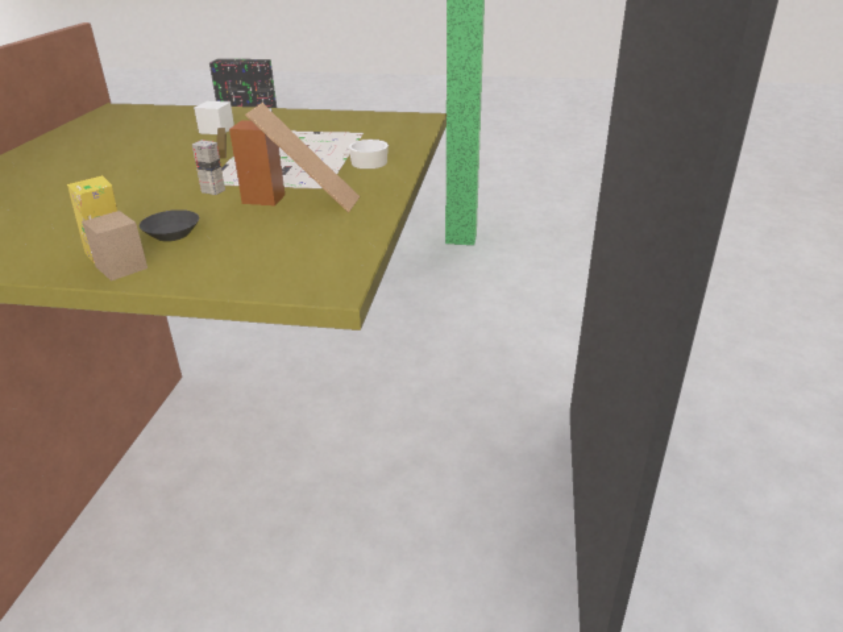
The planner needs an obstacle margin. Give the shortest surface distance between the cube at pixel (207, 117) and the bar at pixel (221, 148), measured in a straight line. 1 centimeter
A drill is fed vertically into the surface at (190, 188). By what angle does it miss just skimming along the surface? 90°
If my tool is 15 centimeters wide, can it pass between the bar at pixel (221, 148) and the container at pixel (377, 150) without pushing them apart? yes
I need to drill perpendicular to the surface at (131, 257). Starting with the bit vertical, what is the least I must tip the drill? 90°
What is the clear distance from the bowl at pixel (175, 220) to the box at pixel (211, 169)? 10 centimeters
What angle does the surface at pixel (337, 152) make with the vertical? 90°
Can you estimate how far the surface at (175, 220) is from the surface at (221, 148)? 30 centimeters
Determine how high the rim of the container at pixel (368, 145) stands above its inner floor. 3 centimeters
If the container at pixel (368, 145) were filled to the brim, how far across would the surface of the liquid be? 6 centimeters
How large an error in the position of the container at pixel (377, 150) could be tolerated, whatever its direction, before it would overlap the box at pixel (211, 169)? 22 centimeters
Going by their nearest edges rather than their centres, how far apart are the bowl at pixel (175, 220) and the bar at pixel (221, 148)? 28 centimeters
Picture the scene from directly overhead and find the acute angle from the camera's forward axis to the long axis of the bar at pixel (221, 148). 13°
